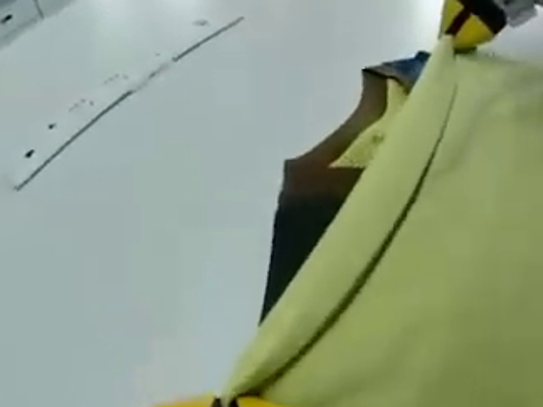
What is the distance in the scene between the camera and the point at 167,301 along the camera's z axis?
15.2 centimetres

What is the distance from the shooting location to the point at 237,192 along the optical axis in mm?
191

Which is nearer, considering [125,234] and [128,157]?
[125,234]

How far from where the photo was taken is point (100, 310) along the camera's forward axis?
0.151m

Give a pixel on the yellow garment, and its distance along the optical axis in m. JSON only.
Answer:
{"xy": [493, 274], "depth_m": 0.136}

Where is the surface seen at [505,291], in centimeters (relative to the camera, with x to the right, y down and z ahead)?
(10.6, 3.4, 13.0)

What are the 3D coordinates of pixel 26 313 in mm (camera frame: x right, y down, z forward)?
(-132, 57, 152)

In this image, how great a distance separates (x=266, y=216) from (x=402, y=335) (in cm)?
8.8

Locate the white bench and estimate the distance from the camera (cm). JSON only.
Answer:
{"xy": [4, 308], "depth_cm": 15.4}

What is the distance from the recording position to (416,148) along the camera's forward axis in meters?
0.183

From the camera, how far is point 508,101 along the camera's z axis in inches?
8.69

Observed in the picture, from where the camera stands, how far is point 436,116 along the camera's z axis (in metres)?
0.203

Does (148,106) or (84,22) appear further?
(84,22)

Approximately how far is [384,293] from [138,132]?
197 millimetres

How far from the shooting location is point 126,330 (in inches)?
5.65

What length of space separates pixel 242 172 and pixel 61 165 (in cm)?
14.2

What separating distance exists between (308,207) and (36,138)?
250 millimetres

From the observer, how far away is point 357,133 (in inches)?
8.24

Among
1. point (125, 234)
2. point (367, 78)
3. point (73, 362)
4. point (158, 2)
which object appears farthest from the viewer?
point (158, 2)
